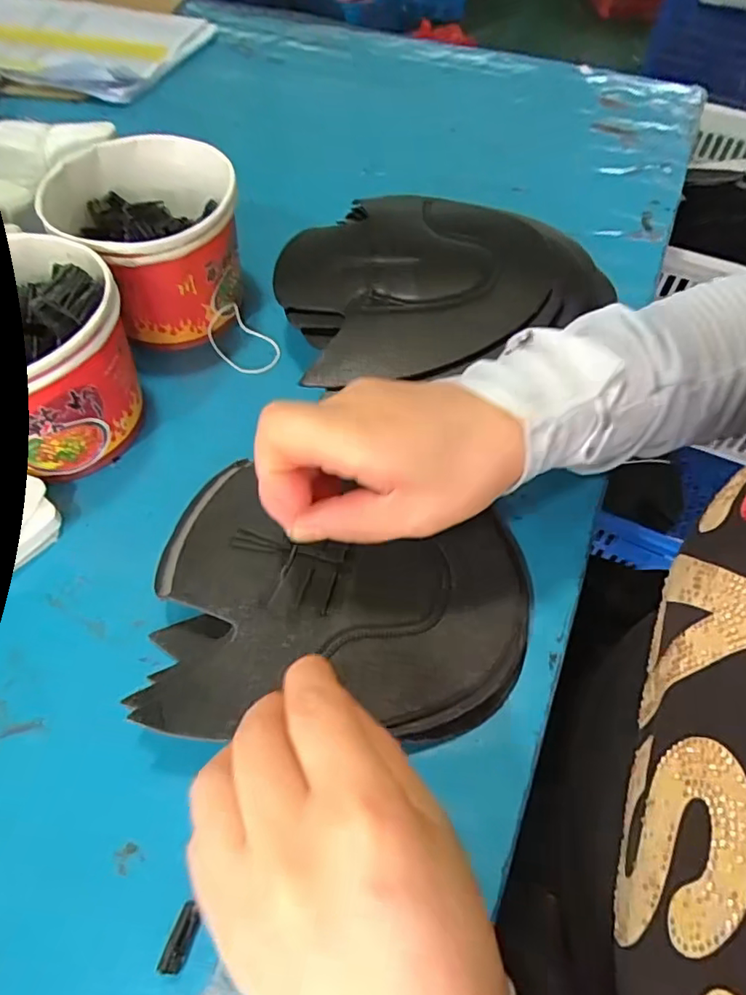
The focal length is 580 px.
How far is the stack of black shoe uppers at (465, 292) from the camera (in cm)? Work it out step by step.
Edges: (280, 305), (593, 261)
True span: about 22.6 cm
Span in the image = sqrt((593 - 280)^2 + (305 - 261)^2) = 316 px
Depth = focal length * true span / span in the image = 580 * 22.6 / 316 = 41.5 cm
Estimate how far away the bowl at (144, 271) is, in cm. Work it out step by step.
Edges: (145, 134), (145, 345)
True span: about 14.7 cm
Span in the image = 345 - 134 = 211 px
Depth = focal length * true span / span in the image = 580 * 14.7 / 211 = 40.4 cm
